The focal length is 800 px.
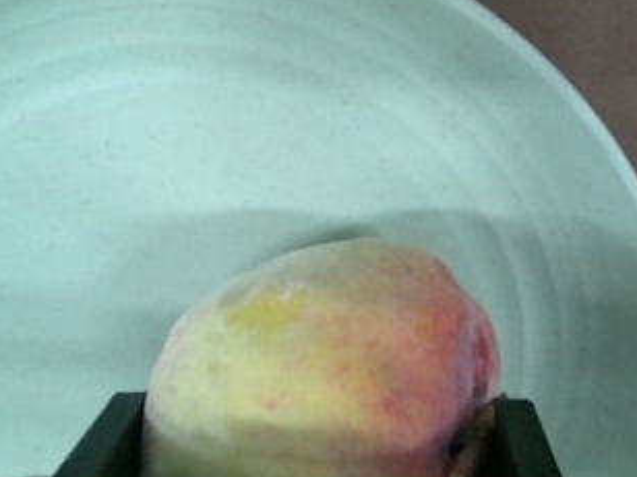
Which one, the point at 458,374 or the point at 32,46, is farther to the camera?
the point at 32,46

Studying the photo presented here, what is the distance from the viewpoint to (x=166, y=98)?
0.567 feet

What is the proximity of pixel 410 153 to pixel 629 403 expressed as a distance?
77mm

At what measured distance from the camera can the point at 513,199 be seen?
6.85 inches

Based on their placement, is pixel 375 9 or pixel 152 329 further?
pixel 152 329

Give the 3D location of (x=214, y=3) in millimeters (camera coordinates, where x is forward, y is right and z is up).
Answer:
(160, -21, 48)

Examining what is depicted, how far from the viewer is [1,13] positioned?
16.1 cm

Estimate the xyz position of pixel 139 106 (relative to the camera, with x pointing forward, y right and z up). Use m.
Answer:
(0.174, -0.038, 0.029)

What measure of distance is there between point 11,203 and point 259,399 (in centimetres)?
8.6

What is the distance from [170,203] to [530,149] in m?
0.080

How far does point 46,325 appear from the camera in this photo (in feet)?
0.643

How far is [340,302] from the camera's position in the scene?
5.43 inches

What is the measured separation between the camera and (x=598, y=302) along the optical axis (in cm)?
17.8

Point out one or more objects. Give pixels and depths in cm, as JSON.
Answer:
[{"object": "green plate", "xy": [25, 116], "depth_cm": 17.5}, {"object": "pale yellow fruit", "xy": [315, 426], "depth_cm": 12.9}]

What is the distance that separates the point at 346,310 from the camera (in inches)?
5.38

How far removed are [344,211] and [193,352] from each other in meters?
0.055

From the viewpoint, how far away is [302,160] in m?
0.178
